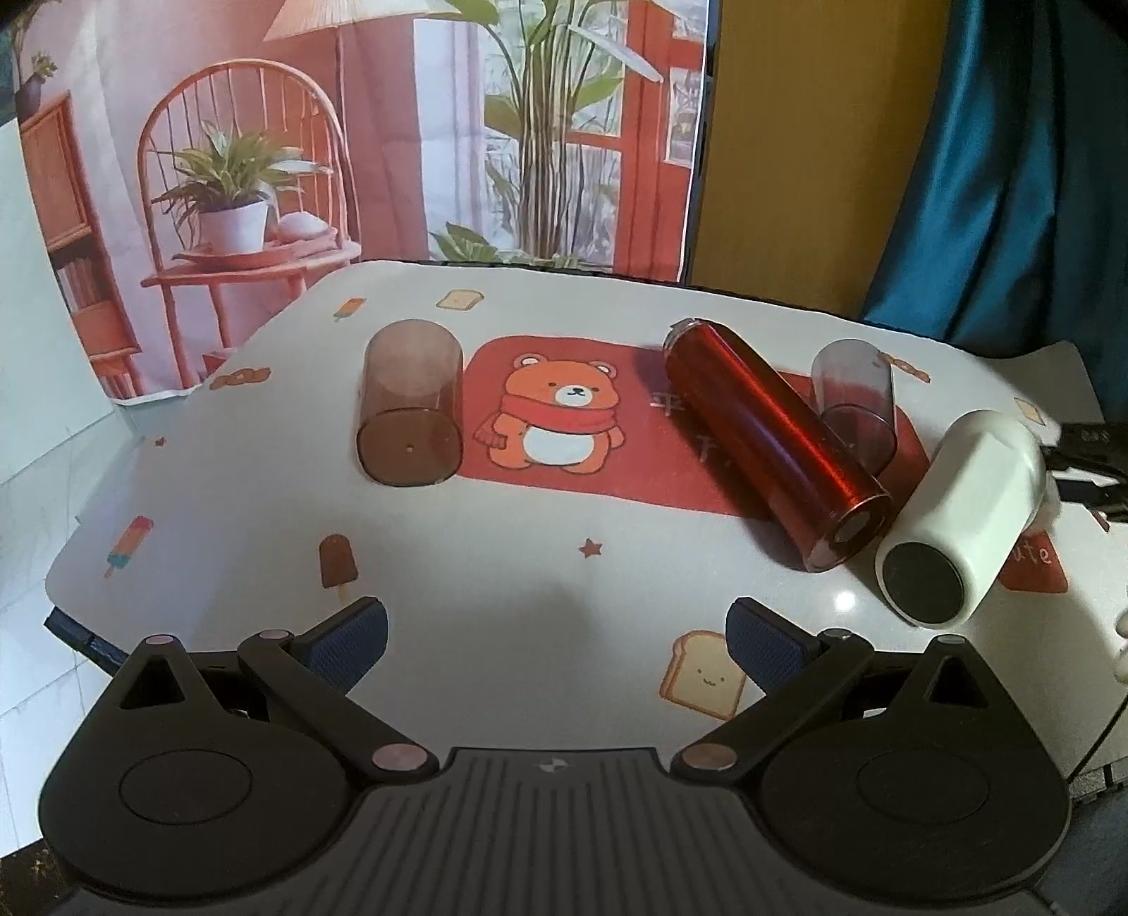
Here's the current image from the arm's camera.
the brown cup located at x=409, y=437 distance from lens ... 289 millimetres
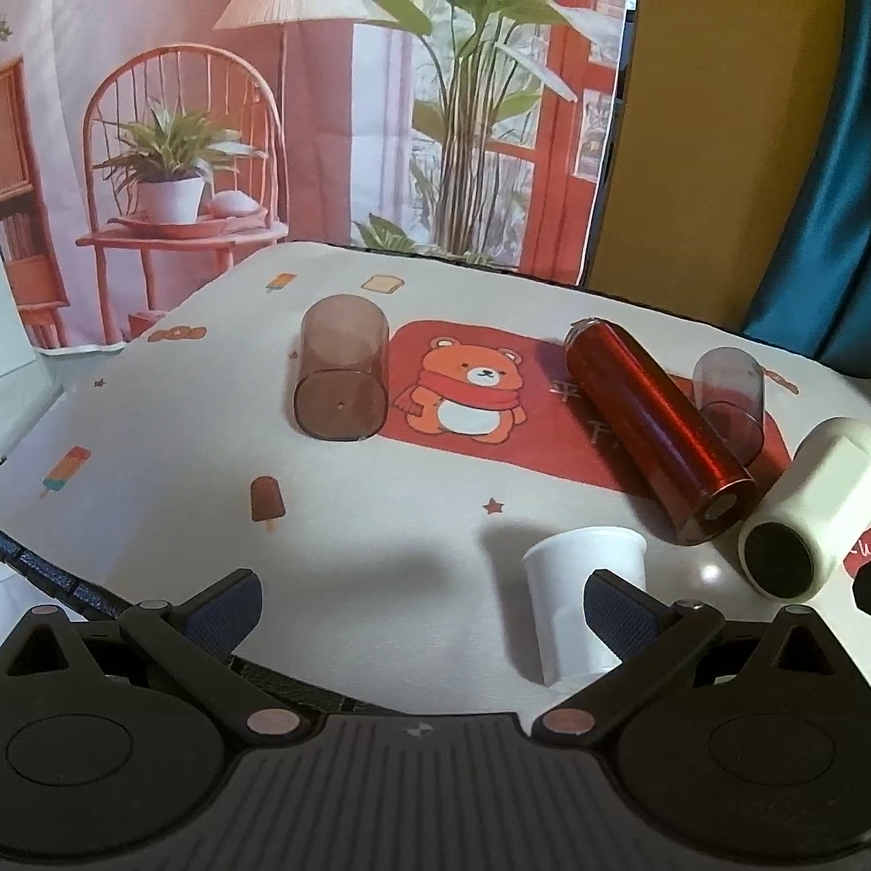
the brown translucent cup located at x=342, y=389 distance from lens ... 313 millimetres
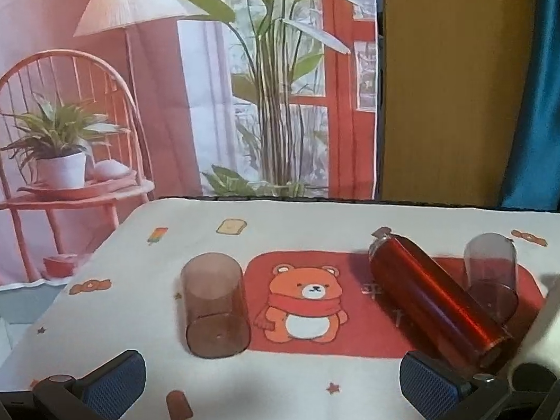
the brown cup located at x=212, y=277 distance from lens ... 387 millimetres
